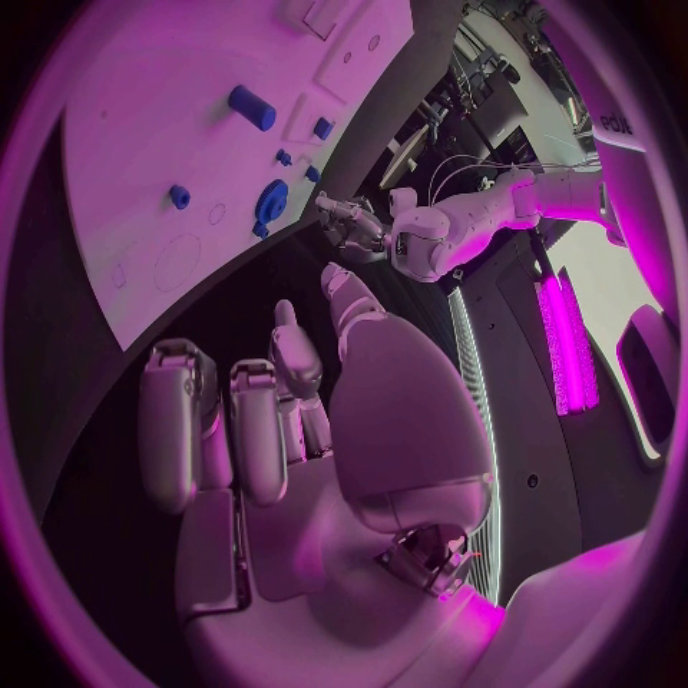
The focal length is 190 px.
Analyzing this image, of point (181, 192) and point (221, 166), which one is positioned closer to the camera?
point (181, 192)

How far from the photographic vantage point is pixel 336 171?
38.7cm

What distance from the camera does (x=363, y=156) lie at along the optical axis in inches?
17.78

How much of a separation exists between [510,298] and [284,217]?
225.1cm

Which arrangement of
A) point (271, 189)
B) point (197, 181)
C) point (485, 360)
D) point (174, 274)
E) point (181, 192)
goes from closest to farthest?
point (181, 192) → point (197, 181) → point (174, 274) → point (271, 189) → point (485, 360)

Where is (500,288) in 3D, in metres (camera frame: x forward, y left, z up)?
(1.716, -1.862, 0.503)

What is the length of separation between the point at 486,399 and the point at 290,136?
5.720 ft

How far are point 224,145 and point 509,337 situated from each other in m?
2.052

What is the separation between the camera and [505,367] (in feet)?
4.084

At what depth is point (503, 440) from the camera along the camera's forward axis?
0.963 m

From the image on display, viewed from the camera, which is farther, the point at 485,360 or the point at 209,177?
the point at 485,360

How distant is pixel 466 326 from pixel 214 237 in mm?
2401

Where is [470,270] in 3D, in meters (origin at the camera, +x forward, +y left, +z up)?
(2.362, -1.940, 0.862)

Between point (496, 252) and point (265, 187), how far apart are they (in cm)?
315.0

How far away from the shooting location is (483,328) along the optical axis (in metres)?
1.692

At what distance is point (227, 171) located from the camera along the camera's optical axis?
0.144 m

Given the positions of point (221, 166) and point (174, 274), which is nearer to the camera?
point (221, 166)

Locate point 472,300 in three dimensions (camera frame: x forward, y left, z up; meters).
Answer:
(2.104, -1.717, 0.445)

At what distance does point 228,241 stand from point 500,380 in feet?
5.945

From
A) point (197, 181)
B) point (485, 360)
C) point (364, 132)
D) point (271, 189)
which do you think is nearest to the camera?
point (197, 181)

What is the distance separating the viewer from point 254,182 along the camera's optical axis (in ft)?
0.639

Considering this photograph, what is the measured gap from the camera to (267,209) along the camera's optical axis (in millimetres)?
245

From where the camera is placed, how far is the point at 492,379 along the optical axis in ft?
4.300
